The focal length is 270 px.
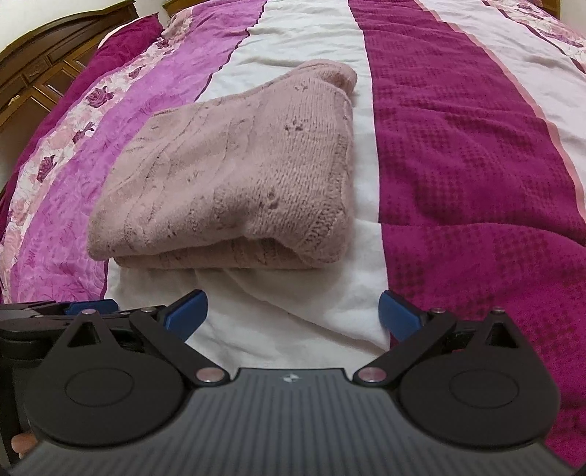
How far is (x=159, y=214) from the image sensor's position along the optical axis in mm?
172

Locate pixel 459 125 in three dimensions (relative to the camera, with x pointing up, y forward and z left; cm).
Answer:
(9.5, 20.5, -15.4)

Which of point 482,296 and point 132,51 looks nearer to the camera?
point 482,296

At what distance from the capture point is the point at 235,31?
651 mm

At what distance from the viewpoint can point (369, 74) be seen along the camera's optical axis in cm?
29.9

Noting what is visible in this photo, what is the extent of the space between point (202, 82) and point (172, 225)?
0.419 meters

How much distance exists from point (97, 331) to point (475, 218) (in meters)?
0.213

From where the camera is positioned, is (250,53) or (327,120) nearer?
(327,120)

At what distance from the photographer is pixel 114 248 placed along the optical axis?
0.597 ft

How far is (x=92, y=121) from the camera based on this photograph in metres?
0.625

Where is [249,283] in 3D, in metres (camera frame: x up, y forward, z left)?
(-0.040, 0.193, 0.031)

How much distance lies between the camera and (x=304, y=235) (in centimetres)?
13.3

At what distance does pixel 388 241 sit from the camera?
0.558 feet

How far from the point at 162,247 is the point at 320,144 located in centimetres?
12.3

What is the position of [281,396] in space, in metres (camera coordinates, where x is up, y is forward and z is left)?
(-0.035, 0.050, 0.002)

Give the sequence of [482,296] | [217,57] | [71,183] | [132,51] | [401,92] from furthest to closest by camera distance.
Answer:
[132,51]
[217,57]
[71,183]
[401,92]
[482,296]

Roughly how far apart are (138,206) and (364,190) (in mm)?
174

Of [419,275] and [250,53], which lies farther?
[250,53]

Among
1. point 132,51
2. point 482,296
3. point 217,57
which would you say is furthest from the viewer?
point 132,51

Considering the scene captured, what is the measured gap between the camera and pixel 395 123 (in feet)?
0.740

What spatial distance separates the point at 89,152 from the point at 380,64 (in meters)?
0.618

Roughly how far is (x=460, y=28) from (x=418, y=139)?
36.4 centimetres

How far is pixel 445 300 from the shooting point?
13.8 centimetres
